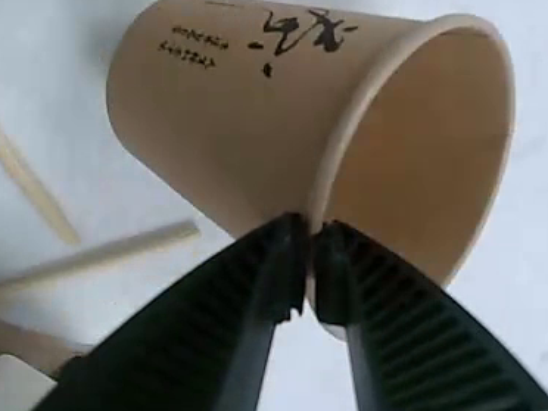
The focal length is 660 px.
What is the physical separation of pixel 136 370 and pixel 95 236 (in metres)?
0.145

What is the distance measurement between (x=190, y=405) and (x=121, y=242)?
15.2 centimetres

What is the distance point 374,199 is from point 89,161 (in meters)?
0.096

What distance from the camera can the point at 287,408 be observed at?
25.9 cm

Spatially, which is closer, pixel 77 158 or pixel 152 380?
pixel 152 380

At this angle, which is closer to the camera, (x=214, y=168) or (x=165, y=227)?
(x=214, y=168)

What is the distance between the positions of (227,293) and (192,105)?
0.221ft

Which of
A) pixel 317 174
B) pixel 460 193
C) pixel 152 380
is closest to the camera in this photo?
pixel 152 380

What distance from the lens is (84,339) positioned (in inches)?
9.69

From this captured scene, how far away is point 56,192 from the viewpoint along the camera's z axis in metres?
0.230

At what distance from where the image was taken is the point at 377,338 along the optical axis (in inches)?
4.01

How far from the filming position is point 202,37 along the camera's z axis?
0.562ft

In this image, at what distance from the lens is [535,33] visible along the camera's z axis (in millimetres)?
221

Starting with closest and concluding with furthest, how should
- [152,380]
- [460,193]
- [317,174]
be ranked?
[152,380] < [317,174] < [460,193]

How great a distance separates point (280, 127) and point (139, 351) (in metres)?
0.059

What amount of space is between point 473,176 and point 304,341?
10.0 centimetres

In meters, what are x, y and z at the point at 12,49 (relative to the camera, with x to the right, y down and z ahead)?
(-0.081, -0.049, 0.216)

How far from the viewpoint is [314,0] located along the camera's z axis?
0.706ft

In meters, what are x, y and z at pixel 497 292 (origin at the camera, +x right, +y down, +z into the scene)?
(0.085, 0.034, 0.250)

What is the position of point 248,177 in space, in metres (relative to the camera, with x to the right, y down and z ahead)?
(-0.006, -0.006, 0.149)

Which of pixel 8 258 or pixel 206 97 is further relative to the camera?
pixel 8 258

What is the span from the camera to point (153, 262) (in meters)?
0.239

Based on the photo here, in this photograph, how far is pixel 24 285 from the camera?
9.38 inches
